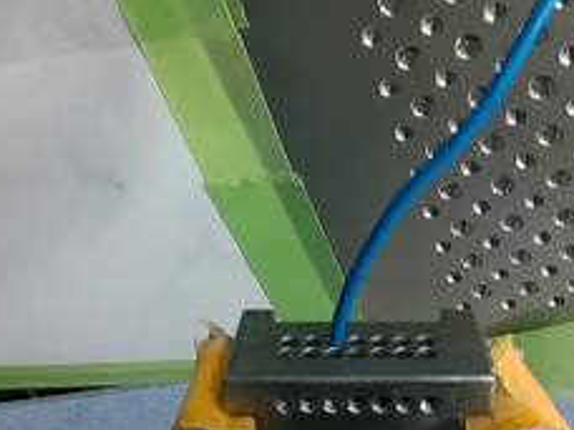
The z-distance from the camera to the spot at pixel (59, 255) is 15.5 inches.
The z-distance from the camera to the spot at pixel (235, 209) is 13.1 inches.
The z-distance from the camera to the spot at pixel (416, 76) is 10.2 inches.
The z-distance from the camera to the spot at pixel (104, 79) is 11.8 inches.
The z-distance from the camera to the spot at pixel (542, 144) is 10.5 inches.
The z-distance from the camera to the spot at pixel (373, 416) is 4.6 inches.
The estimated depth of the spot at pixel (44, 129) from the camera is 13.0 inches.
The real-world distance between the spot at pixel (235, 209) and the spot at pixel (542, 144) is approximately 5.2 inches.
